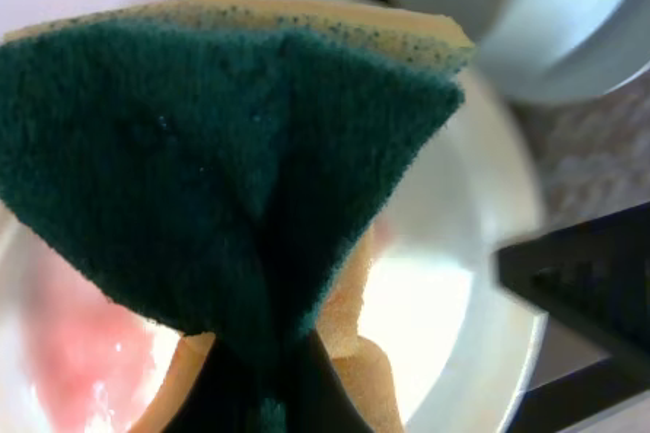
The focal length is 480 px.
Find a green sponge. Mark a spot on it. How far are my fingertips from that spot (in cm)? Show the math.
Where the fingertips would meet: pixel (268, 339), depth ≈ 9.5 cm
Green sponge: pixel (201, 150), depth ≈ 7.7 cm
Forward = object depth - fingertip depth = 7.7 - 9.5 = -1.8 cm
Right of the fingertips ≈ -1.1 cm
Down from the fingertips ≈ -3.7 cm
Straight-line distance = sqrt(forward^2 + right^2 + down^2) = sqrt((-1.8)^2 + (-1.1)^2 + (-3.7)^2) = 4.3 cm
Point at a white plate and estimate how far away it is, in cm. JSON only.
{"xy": [453, 331], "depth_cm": 18.5}
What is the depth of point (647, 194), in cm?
22.7
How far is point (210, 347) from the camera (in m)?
0.079
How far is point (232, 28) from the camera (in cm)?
7.4
